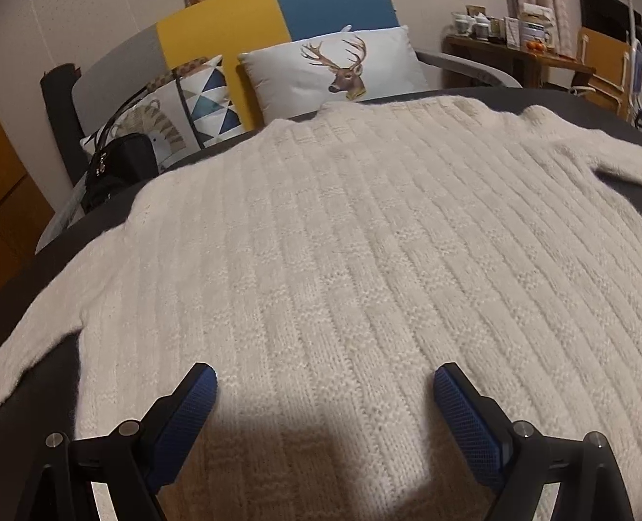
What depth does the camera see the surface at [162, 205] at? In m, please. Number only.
0.270
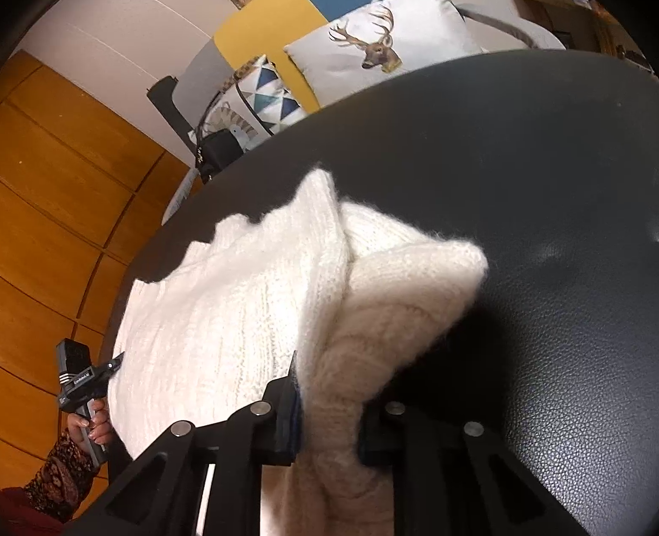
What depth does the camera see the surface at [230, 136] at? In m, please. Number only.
0.780
